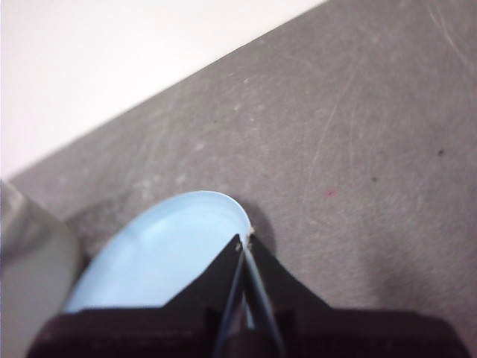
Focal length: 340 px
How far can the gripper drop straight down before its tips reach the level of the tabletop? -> 11.4 centimeters
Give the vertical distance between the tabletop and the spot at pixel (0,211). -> 12.2 centimeters
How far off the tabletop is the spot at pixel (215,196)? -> 2.2 centimeters
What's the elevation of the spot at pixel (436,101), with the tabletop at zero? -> 0.0 centimeters
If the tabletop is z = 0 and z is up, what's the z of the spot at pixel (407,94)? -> 0.0 centimeters
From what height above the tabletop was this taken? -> 20.7 centimeters
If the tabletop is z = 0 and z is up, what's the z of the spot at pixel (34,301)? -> 5.5 centimeters
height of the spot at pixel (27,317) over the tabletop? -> 5.2 centimeters
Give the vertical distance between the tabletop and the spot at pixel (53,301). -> 3.9 centimeters
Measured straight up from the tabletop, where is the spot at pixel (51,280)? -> 5.1 centimeters
